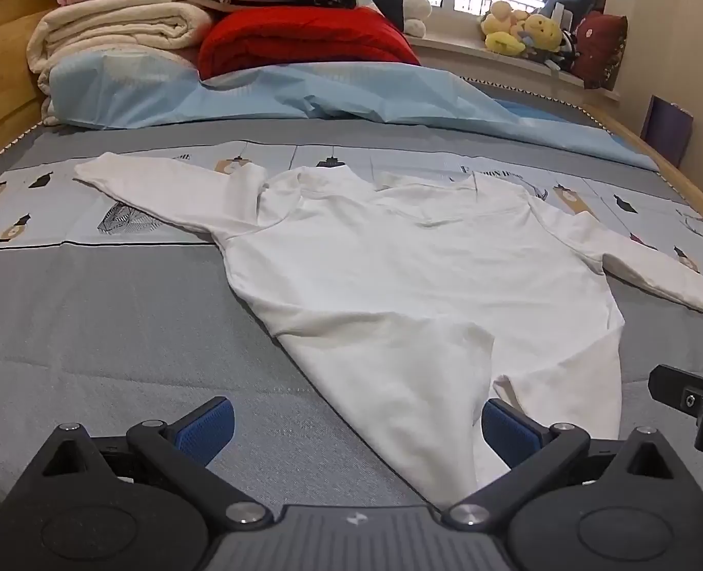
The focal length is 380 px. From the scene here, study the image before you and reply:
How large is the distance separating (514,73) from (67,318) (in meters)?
1.58

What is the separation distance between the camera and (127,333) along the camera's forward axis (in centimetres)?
33.4

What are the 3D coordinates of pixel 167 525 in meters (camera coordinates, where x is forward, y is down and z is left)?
(0.050, 0.040, 0.032)

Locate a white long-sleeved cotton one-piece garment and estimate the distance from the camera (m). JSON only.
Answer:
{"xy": [421, 284], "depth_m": 0.410}

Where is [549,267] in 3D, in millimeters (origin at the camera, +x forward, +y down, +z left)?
(455, -27, -261)

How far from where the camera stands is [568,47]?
1.21 m

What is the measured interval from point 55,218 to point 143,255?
250 mm

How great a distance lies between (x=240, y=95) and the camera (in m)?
0.82

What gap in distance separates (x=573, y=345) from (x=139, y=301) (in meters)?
0.47

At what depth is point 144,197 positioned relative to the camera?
523mm

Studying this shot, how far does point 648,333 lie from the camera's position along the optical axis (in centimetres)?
37.7

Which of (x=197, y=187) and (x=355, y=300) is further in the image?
(x=197, y=187)

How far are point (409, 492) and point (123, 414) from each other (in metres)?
0.24

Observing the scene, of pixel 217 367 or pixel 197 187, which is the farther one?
pixel 197 187

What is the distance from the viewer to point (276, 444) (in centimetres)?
26.8

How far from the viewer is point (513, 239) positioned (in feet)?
1.63

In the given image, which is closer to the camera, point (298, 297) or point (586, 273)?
point (298, 297)

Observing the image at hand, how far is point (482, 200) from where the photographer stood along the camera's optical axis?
571 mm

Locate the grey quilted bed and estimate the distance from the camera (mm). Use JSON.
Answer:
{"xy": [88, 325], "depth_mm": 336}
